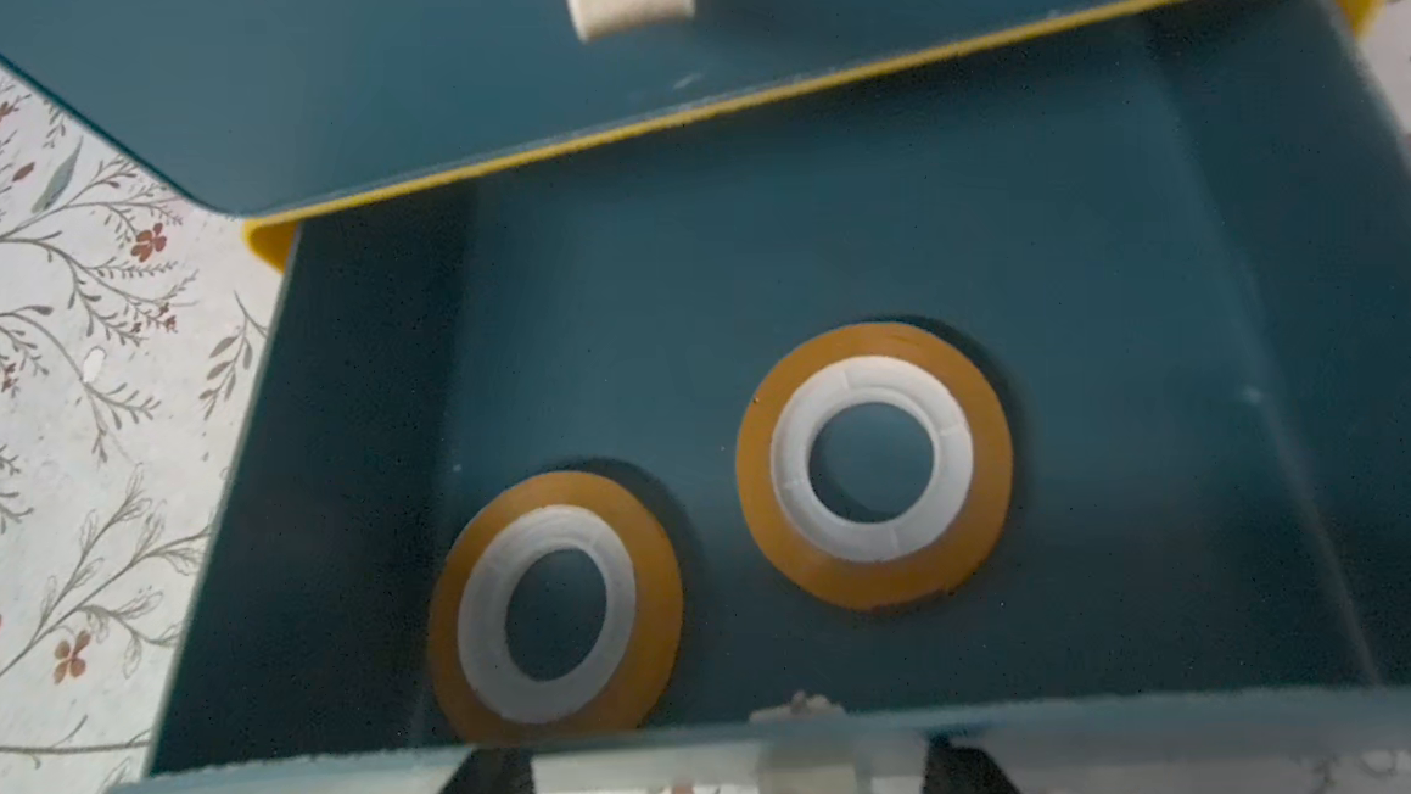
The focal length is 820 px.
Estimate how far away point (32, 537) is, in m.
0.235
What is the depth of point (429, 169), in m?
0.137
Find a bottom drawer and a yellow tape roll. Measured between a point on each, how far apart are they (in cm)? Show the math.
Bottom drawer: pixel (1314, 548), depth ≈ 14.4 cm
Yellow tape roll: pixel (860, 564), depth ≈ 16.1 cm
Offset in the image plane ≈ 7.7 cm
Depth offset = 16.1 − 14.4 = 1.7 cm
Total distance = √(offset in the image plane² + depth offset²) = √(7.7² + 1.7²) = 7.9 cm
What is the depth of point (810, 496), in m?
0.169
